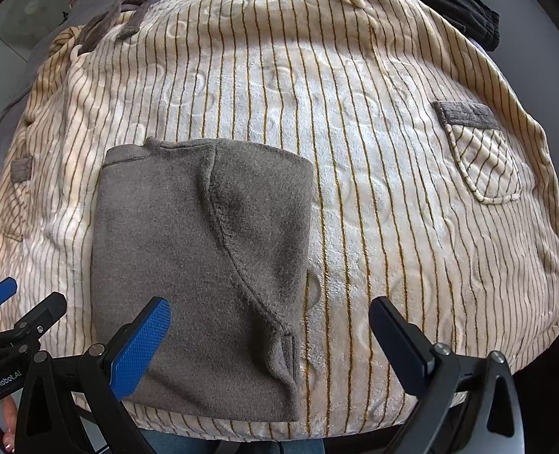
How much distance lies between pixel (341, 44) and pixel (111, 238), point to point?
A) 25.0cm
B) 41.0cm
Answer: B
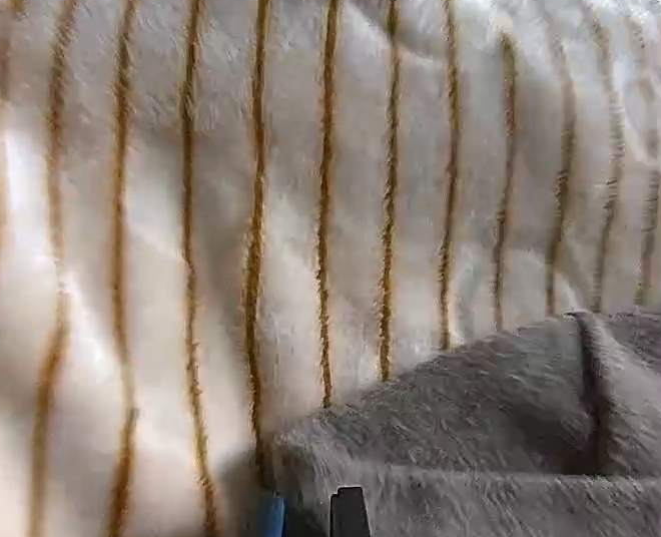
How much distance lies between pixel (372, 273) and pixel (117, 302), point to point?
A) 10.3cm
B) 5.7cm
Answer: B
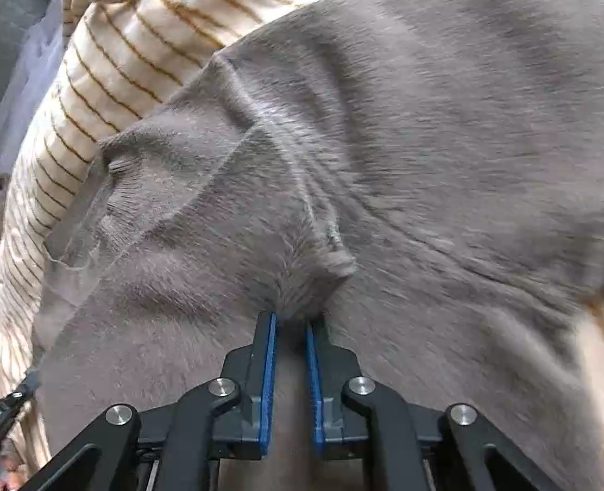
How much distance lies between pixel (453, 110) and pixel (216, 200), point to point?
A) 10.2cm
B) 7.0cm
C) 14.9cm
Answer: A
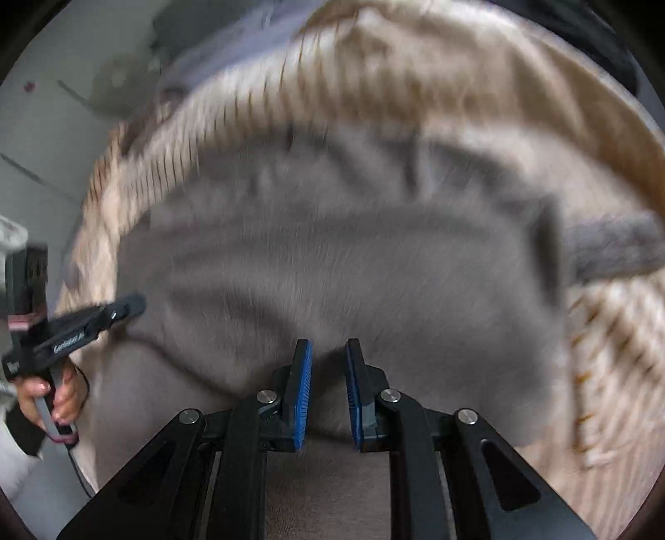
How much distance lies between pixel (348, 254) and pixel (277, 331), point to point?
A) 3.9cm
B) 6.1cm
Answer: B
